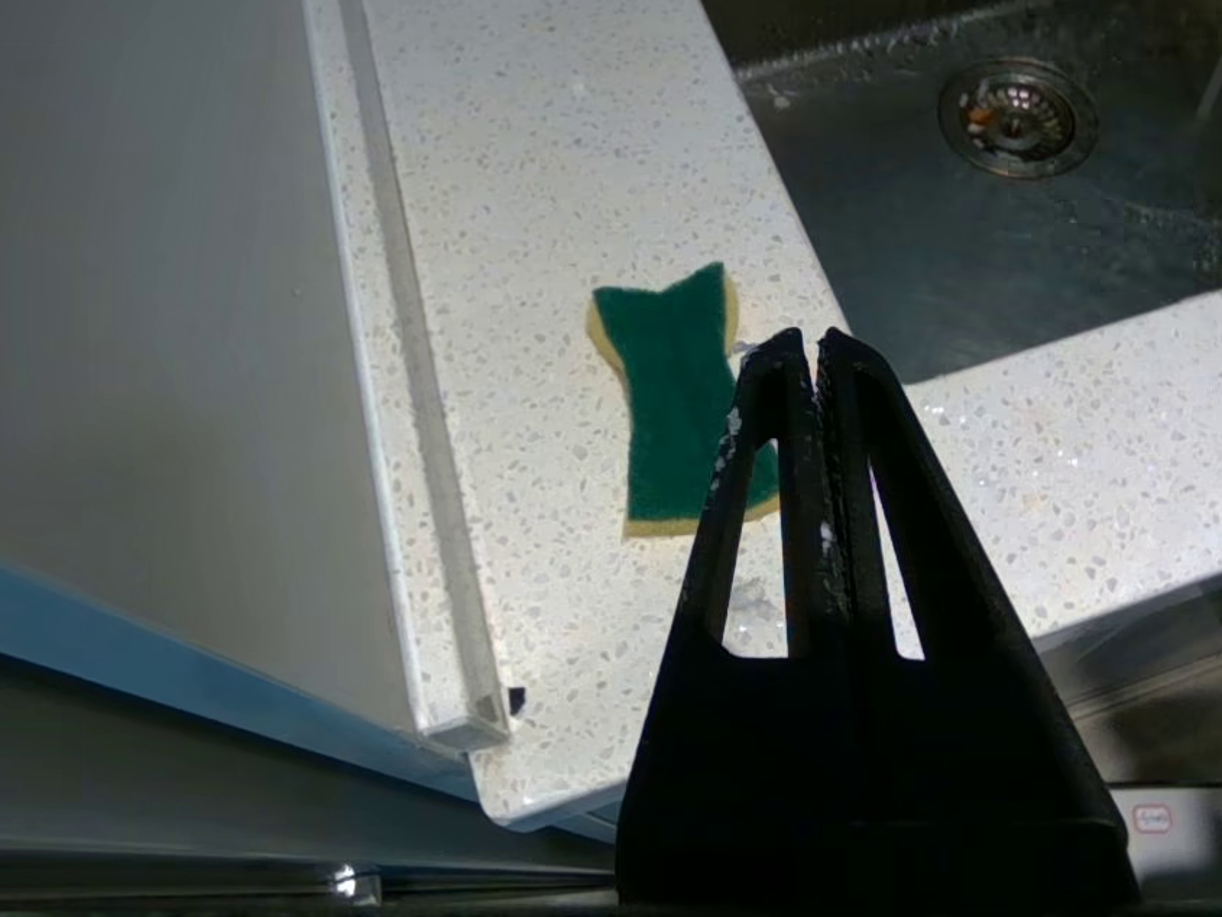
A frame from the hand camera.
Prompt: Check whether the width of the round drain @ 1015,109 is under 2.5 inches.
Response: Nope.

